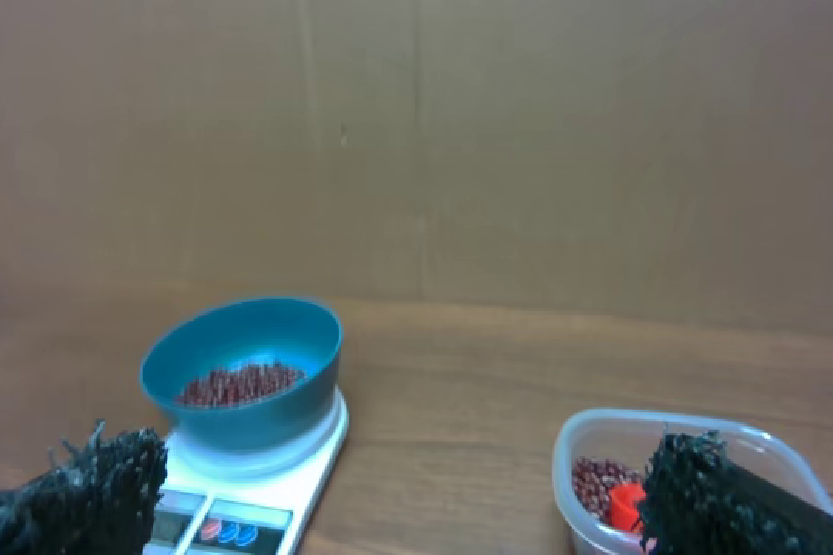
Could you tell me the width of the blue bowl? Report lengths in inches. Approximately 6 inches.
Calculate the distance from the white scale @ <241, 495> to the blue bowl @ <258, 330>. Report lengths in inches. Approximately 7 inches.
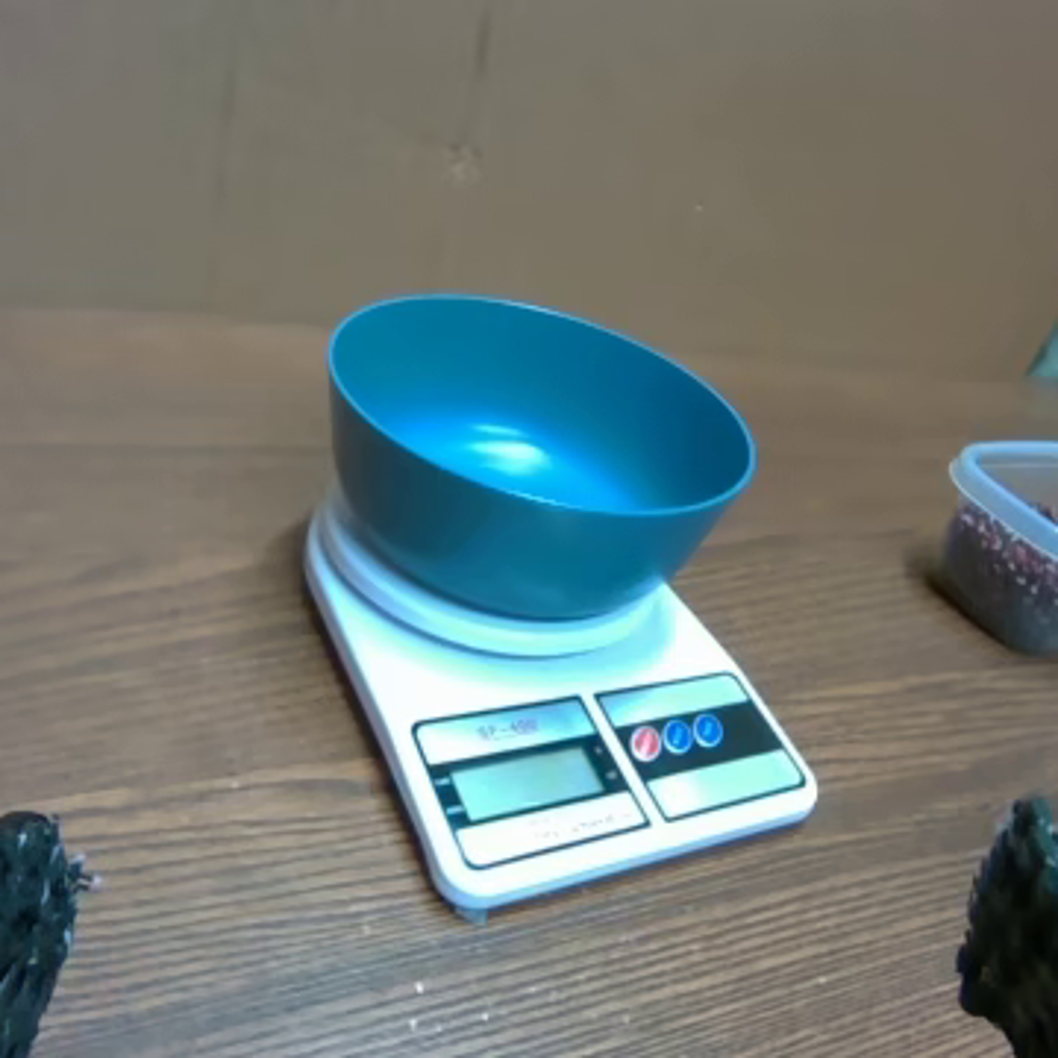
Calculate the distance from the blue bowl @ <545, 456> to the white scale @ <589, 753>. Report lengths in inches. Approximately 6 inches.
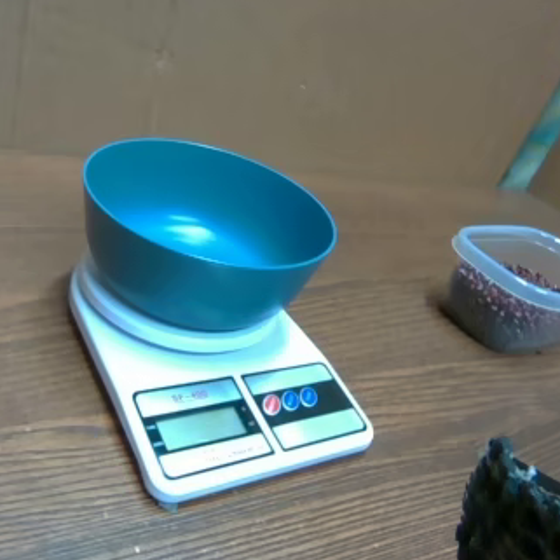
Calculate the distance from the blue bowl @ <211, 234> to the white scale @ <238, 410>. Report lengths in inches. Approximately 6 inches.
